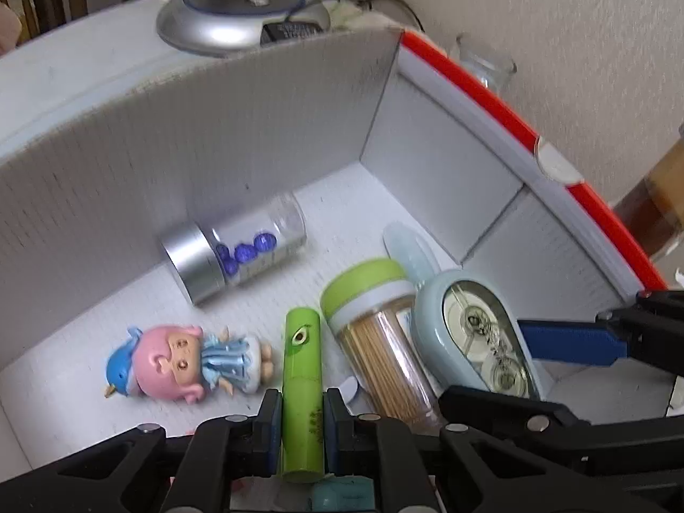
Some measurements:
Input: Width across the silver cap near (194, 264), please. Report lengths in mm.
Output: 21 millimetres
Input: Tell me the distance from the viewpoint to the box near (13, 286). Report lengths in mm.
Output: 140 millimetres
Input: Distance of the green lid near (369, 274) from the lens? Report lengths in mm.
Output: 175 millimetres
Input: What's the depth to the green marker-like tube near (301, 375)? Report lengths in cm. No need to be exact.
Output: 16 centimetres
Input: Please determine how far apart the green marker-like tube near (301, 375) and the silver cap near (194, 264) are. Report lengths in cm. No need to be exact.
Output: 7 centimetres
